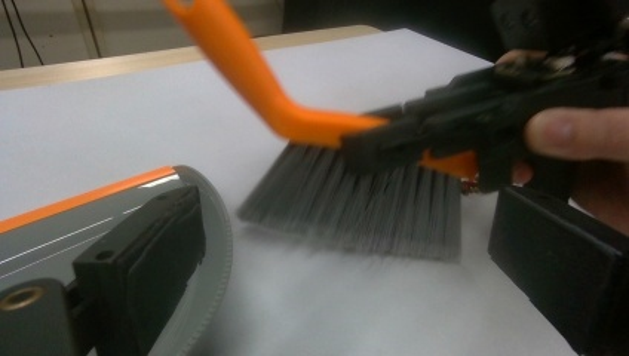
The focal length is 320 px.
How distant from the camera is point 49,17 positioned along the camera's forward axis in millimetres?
1085

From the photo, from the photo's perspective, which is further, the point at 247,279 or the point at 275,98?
the point at 247,279

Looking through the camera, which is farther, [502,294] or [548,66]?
[502,294]

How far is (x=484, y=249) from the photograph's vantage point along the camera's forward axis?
0.225 meters

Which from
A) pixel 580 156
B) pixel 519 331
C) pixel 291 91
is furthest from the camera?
pixel 291 91

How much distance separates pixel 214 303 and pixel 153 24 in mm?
1524

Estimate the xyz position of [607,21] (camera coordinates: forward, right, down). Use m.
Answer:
(0.141, 0.129, -0.069)

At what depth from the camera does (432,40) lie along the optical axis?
1.986 ft

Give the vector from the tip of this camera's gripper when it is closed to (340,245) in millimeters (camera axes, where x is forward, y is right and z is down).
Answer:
(97, 7, 36)

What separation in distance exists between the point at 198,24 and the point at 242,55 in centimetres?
2.3

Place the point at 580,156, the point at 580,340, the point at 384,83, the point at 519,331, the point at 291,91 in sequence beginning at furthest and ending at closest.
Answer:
the point at 384,83 → the point at 291,91 → the point at 519,331 → the point at 580,156 → the point at 580,340

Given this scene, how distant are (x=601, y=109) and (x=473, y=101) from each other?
0.054 meters

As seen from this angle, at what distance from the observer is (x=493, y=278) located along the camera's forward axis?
207 mm

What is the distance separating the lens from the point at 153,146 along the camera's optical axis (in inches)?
10.27

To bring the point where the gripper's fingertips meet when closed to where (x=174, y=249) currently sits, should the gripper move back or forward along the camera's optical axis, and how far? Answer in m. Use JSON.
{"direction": "back", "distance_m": 0.036}

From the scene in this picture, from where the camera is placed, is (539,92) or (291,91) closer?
(539,92)

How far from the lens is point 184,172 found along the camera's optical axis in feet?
0.728

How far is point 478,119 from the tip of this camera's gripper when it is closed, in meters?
0.080

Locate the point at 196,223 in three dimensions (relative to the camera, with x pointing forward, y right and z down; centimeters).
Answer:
(8.8, -3.2, 1.2)

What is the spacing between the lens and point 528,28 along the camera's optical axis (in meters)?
0.158

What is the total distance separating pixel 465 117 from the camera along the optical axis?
14.8 centimetres

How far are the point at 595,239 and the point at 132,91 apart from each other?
0.364 meters

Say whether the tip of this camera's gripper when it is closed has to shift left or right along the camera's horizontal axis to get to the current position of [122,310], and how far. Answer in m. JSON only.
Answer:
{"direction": "left", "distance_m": 0.047}

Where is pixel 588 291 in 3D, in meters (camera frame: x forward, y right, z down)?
(0.062, 0.053, 0.022)

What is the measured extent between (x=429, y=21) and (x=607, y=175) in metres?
0.959

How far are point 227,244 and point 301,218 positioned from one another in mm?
56

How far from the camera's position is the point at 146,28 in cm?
132.5
